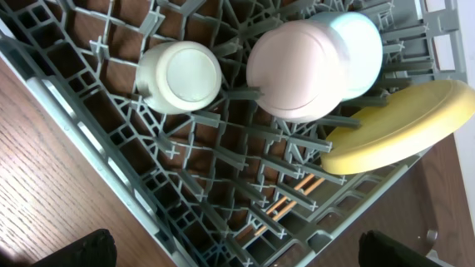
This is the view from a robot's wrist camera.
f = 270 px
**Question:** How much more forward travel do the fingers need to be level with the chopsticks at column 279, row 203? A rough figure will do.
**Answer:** Approximately 27 cm

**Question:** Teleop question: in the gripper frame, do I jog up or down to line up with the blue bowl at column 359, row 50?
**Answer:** Up

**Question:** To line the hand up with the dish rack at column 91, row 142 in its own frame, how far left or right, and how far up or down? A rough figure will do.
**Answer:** Left: 12 cm, down: 2 cm

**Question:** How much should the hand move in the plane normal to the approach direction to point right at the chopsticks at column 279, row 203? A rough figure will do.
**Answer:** Right: 7 cm, down: 18 cm

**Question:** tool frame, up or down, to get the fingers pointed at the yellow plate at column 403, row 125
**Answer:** Down

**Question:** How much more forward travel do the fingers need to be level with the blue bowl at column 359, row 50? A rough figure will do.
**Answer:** Approximately 27 cm

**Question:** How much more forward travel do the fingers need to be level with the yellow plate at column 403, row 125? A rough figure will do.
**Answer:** Approximately 19 cm

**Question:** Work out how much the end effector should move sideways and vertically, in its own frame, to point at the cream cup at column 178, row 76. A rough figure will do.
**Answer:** Left: 5 cm, up: 3 cm

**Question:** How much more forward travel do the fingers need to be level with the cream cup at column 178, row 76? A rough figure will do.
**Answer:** Approximately 16 cm

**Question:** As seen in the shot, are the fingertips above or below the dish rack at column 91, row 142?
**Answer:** Below

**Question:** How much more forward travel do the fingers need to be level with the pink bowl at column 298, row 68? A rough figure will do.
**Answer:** Approximately 22 cm

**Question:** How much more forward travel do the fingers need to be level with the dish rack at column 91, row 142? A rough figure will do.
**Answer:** Approximately 14 cm

